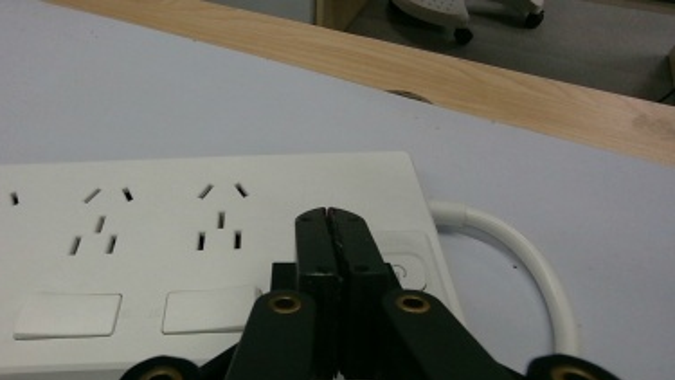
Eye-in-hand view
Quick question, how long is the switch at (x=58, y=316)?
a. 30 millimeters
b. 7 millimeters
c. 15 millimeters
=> a
